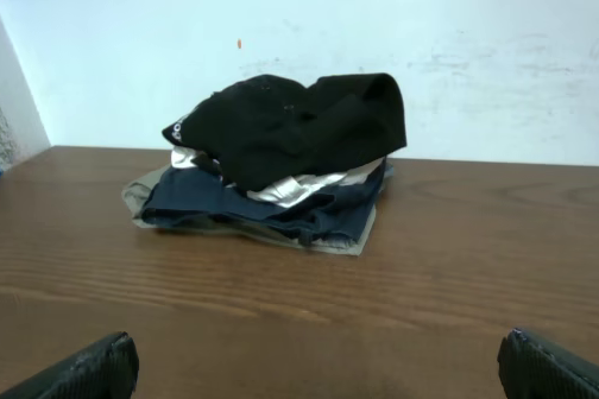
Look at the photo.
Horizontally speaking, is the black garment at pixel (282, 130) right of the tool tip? Nope
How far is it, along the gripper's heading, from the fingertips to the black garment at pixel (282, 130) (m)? 0.306 m
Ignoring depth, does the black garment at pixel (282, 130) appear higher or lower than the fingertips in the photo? Higher
